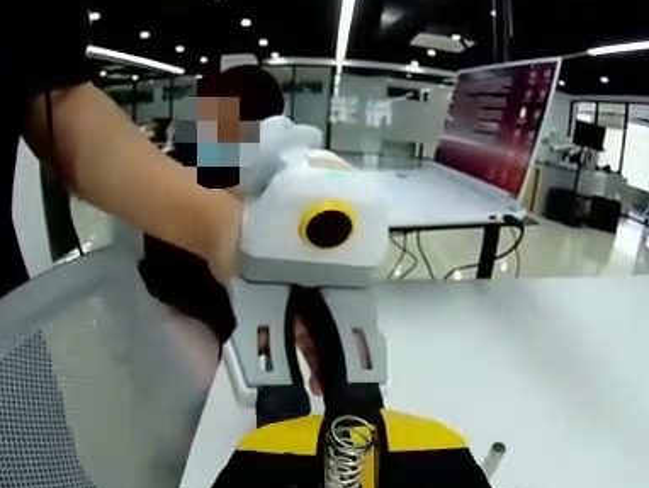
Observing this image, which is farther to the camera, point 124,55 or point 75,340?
point 124,55

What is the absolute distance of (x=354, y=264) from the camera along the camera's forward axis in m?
0.183

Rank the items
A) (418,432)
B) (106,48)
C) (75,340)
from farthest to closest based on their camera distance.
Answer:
(106,48)
(75,340)
(418,432)

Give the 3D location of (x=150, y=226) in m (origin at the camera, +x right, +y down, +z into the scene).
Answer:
(-0.146, -0.015, 0.277)

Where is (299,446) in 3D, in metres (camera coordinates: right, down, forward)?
(-0.007, 0.053, 0.085)

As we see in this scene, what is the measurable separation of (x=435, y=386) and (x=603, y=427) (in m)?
0.198

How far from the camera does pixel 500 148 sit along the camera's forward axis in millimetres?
516

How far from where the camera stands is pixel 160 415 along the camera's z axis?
261 millimetres

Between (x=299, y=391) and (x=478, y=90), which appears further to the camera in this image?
(x=478, y=90)

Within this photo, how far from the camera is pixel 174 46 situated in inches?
191.30

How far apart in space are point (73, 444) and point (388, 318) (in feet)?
1.345

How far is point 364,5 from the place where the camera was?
3.899 m

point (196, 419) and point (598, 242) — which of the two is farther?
point (598, 242)

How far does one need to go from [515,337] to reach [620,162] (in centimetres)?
604.2

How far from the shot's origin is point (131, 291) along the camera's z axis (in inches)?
11.16

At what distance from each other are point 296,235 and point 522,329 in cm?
42.7

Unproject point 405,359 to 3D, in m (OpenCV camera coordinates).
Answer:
(0.093, 0.133, 0.395)

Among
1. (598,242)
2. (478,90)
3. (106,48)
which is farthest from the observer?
(106,48)

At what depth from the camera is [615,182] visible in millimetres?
4029

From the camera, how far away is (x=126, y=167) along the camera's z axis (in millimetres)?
266

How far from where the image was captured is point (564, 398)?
305mm

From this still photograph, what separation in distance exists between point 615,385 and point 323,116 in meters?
5.508

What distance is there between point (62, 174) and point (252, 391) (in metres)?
0.283
